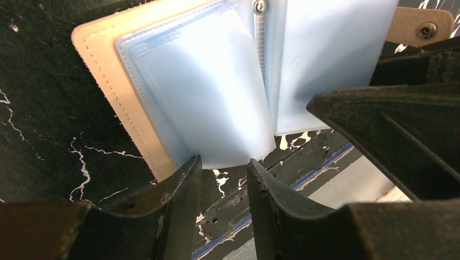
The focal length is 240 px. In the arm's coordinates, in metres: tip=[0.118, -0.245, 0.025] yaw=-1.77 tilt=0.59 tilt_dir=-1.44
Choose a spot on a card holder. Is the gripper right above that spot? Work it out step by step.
Card holder: pixel (189, 56)
Spot straight below the gripper: (222, 160)
Gap right in the picture ≈ -0.015 m
Gap up in the picture ≈ 0.070 m
Picture right, in the arm's axes = (cos(yaw), sin(yaw)) = (cos(-1.77), sin(-1.77)) = (-0.198, -0.980)
Picture up, in the arm's axes = (-sin(yaw), cos(yaw)) = (0.980, -0.198)
Move = gap right · picture right + gap up · picture up = -0.015 · (-0.198, -0.980) + 0.070 · (0.980, -0.198) = (0.072, 0.001) m
New position = tip + move = (0.118, -0.245) + (0.072, 0.001) = (0.190, -0.244) m
Distance to move = √(0.072² + 0.001²) = 0.072 m
Lined up (within 0.02 m)? 0.072 ≥ 0.02, so no
